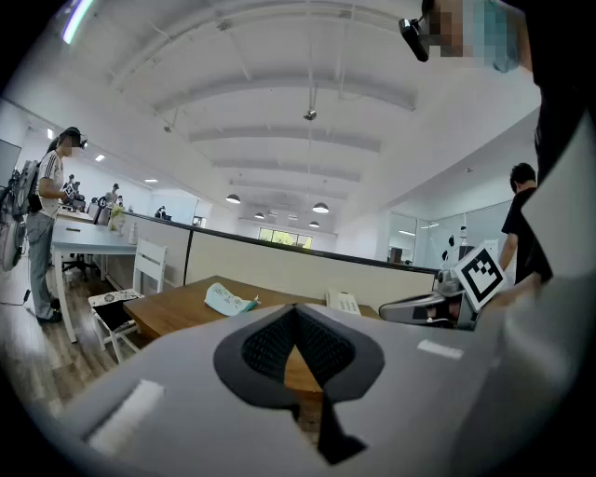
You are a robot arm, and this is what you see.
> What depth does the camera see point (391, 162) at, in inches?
103.9
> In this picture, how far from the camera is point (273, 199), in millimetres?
5941
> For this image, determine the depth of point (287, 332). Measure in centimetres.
9.1
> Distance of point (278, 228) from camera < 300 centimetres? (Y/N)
N
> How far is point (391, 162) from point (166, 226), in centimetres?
401.7
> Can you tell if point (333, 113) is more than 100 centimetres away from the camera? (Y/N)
Y
